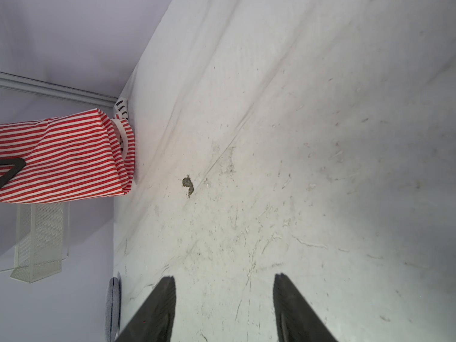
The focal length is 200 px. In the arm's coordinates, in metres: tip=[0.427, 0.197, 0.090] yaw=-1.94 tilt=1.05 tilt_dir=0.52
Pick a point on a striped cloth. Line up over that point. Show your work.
Striped cloth: pixel (69, 148)
Going straight down, the gripper lands at: (305, 257)
Gap right in the image ≈ -0.422 m
Gap up in the image ≈ 0.125 m
Image right, in the arm's axes = (cos(yaw), sin(yaw)) = (cos(-1.94), sin(-1.94)) = (-0.361, -0.933)
Image up, in the arm's axes = (-sin(yaw), cos(yaw)) = (0.933, -0.361)
Move = gap right × image right + gap up × image up = -0.422 × (-0.361, -0.933) + 0.125 × (0.933, -0.361) = (0.269, 0.349) m
New position = tip + move = (0.427, 0.197) + (0.269, 0.349) = (0.696, 0.546) m
Length of the move = √(0.269² + 0.349²) = 0.441 m
Already lined up (within 0.02 m)? 0.441 ≥ 0.02, so no
